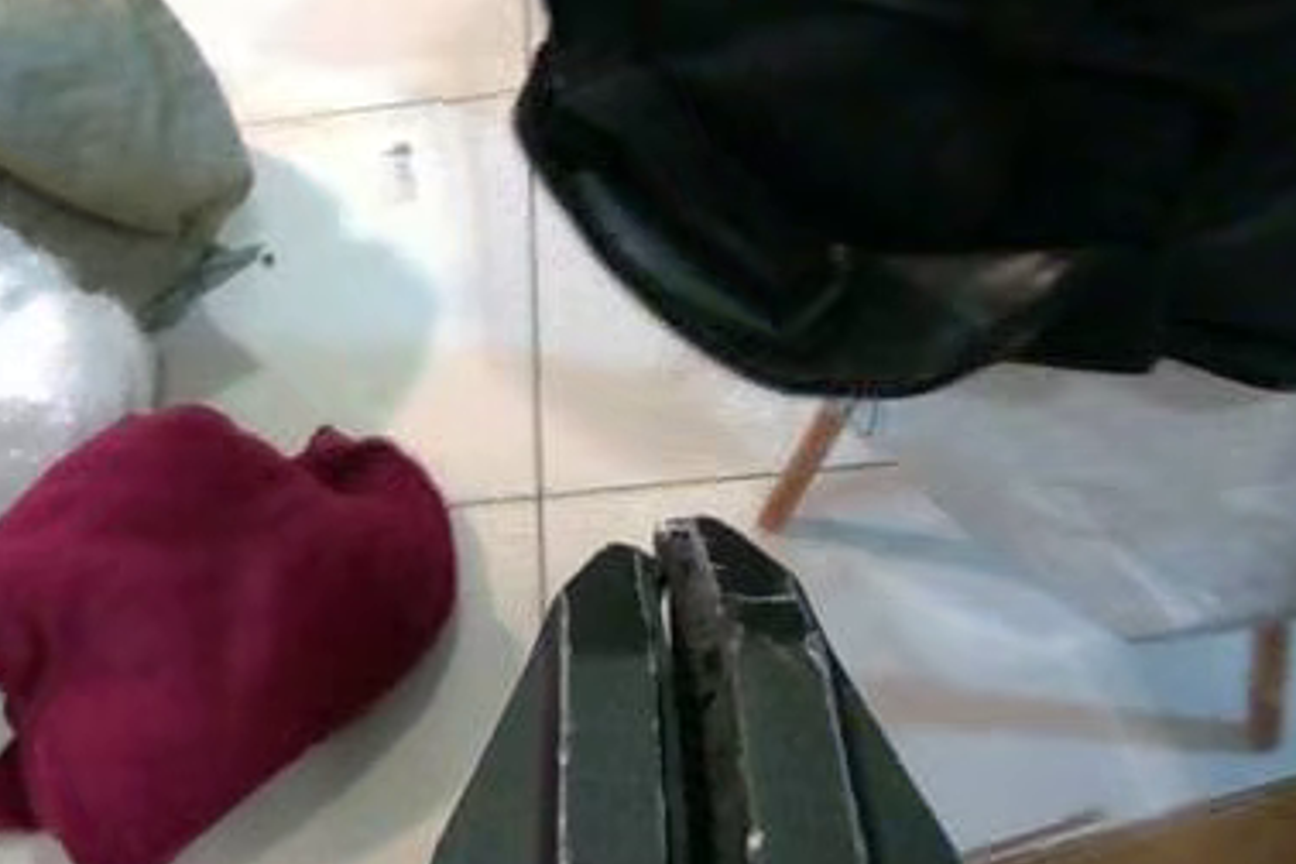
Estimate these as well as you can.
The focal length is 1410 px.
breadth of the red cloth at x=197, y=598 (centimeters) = 32
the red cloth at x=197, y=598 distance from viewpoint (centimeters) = 85
